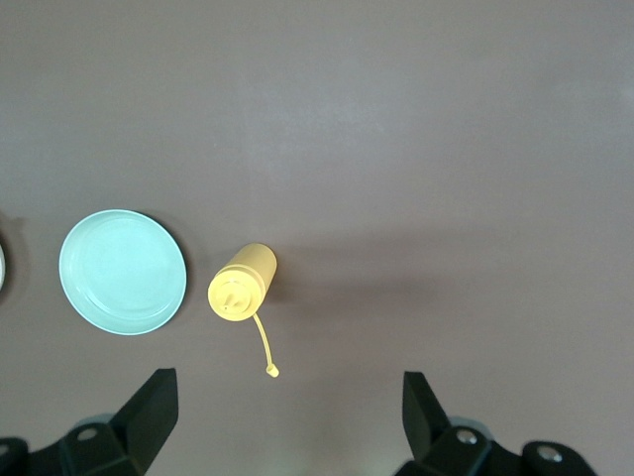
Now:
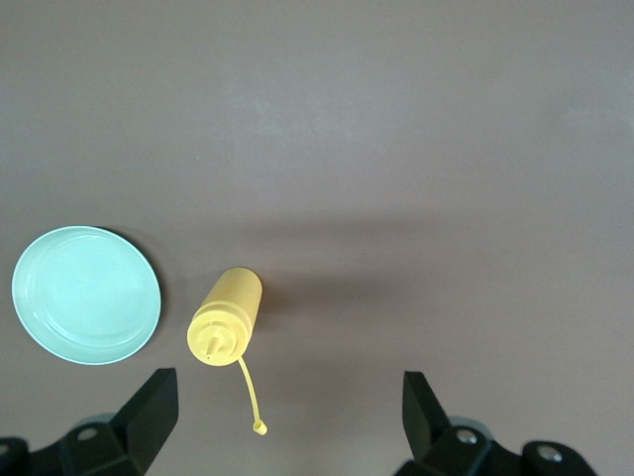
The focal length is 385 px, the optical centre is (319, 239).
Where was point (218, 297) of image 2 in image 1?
[235, 262]
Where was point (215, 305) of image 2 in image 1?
[232, 267]
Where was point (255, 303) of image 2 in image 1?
[269, 272]
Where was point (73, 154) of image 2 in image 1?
[108, 146]
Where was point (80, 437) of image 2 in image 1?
on the gripper
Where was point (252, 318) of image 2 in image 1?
[266, 282]
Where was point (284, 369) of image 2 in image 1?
[300, 338]
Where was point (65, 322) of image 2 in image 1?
[104, 297]
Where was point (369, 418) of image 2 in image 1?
[380, 385]
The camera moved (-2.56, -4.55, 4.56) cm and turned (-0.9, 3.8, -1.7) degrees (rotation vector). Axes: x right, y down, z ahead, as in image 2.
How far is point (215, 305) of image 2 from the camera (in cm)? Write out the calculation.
In image 1: (232, 267)
Lens distortion: small
With the camera's turn undone = (232, 267) rotated by (0.9, -3.8, 1.7) degrees = (204, 258)
Disparity in y = 258 − 305 = -47 px
Pixels from centre = 258 − 239 = 19 px
Depth = (focal length × move down − pixels from centre × move ahead) ÷ disparity = (385 × (-4.55) − 19 × 4.56) ÷ (-47) = (-1751.75 − 86.64) ÷ (-47) = -1838.39 ÷ (-47) = 39.1 cm
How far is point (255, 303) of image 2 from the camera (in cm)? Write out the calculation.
In image 1: (269, 272)
Lens distortion: small
With the camera's turn undone = (269, 272) rotated by (0.9, -3.8, 1.7) degrees = (242, 264)
Disparity in y = 264 − 303 = -39 px
Pixels from centre = 264 − 239 = 25 px
Depth = (focal length × move down − pixels from centre × move ahead) ÷ disparity = (385 × (-4.55) − 25 × 4.56) ÷ (-39) = (-1751.75 − 114) ÷ (-39) = -1865.75 ÷ (-39) = 47.8 cm
